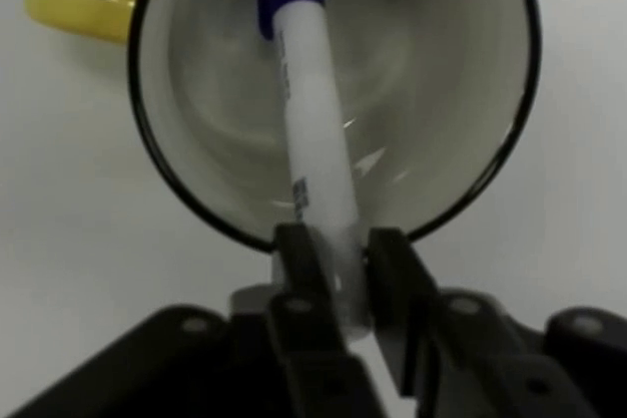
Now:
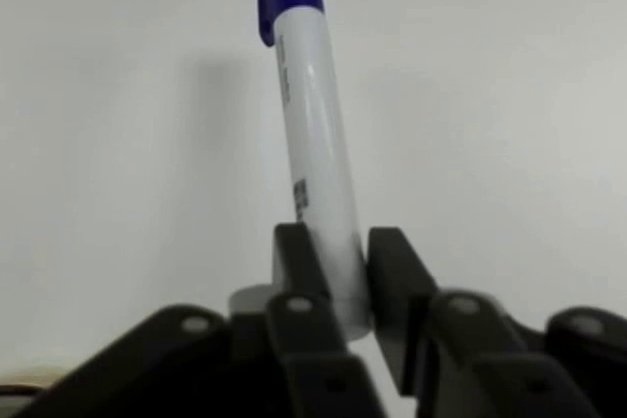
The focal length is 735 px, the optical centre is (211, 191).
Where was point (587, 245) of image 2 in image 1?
out of view
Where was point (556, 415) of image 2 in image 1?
on the gripper
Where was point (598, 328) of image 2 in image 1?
on the gripper
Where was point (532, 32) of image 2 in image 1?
out of view
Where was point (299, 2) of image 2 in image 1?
moved
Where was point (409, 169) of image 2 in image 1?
out of view
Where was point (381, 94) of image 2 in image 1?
out of view
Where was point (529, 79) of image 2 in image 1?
out of view
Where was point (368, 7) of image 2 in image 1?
out of view
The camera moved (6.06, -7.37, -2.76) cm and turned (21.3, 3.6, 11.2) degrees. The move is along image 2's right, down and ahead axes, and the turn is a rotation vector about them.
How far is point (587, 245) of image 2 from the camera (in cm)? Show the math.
In image 1: out of view, so can't triangulate
Estimated depth ~ 31.2 cm
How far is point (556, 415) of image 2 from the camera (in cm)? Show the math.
In image 1: it moves with the camera, so can't triangulate
Estimated depth ~ 9.2 cm
